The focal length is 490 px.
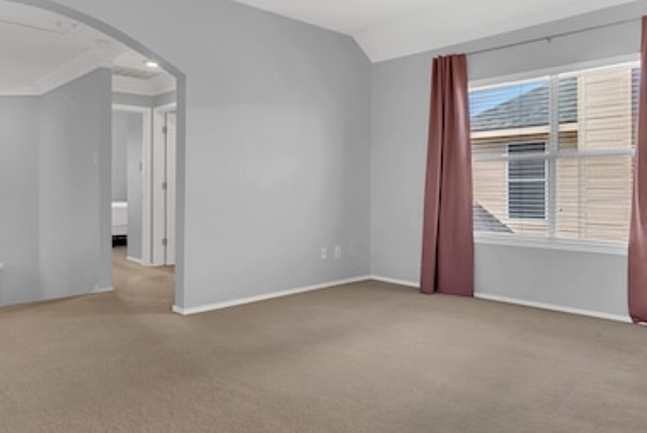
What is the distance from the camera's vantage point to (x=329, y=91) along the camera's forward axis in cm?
542

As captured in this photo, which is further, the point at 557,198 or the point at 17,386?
the point at 557,198

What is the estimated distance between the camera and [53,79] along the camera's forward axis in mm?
6711

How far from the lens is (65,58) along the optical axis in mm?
6005

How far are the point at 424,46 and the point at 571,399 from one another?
3878 mm

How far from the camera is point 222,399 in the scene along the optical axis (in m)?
2.63

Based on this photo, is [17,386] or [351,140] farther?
[351,140]

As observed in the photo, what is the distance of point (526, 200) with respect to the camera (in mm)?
4808

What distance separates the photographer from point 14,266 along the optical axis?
7358mm

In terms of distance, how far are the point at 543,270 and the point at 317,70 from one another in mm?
3057

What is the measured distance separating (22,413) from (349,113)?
4294 mm

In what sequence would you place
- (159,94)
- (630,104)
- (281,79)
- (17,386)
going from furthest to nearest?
(159,94) → (281,79) → (630,104) → (17,386)

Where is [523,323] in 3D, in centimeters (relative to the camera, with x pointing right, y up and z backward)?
(165, -87, -413)

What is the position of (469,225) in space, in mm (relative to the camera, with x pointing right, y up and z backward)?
(1476, -82, -5009)

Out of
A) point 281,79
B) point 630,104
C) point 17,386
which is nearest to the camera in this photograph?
point 17,386

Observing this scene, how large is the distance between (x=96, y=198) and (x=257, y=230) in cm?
215

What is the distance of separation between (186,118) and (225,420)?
269cm

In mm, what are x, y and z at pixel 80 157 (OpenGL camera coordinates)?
(-3005, 737, -5912)

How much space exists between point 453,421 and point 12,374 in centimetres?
253

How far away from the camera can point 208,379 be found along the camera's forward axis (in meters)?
2.91

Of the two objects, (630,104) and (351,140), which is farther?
(351,140)

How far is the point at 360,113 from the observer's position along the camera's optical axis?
5.79 meters

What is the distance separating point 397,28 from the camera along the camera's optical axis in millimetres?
5234
